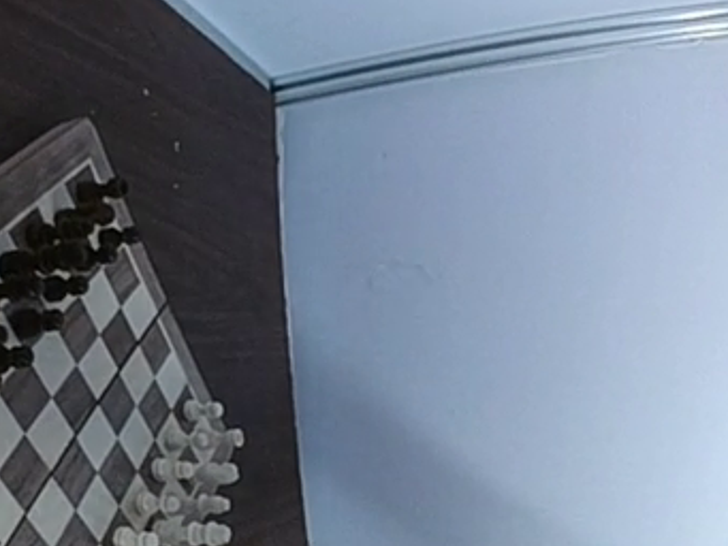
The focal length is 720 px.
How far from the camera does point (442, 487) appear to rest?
2.528ft

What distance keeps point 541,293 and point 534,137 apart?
18.0cm

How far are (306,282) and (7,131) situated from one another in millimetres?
488

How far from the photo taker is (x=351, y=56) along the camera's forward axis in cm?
82.0

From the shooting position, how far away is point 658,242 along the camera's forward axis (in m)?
0.738

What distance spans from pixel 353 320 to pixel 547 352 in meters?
0.224

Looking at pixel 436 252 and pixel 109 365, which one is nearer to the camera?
pixel 109 365

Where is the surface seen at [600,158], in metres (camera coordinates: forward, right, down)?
(0.769, 0.265, -0.128)

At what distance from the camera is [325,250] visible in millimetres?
848

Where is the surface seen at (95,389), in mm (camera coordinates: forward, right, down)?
(413, -163, 71)

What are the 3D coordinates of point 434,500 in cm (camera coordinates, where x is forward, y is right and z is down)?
(77.1, 7.6, 25.3)

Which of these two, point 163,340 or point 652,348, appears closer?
point 163,340

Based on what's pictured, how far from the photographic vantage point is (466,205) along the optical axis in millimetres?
807

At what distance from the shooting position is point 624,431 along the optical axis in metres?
0.722

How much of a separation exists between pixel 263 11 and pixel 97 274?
38.4 centimetres

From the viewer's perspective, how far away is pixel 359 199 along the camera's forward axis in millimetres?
845

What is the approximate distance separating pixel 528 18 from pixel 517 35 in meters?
0.037

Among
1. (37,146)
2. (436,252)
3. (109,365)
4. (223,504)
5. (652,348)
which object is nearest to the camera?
(37,146)

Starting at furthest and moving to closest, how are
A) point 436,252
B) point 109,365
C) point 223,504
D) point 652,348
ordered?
point 436,252
point 652,348
point 223,504
point 109,365

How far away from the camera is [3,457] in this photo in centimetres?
33.1

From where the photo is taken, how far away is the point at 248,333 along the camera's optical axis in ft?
2.253

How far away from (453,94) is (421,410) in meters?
0.370

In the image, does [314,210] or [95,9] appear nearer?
[95,9]
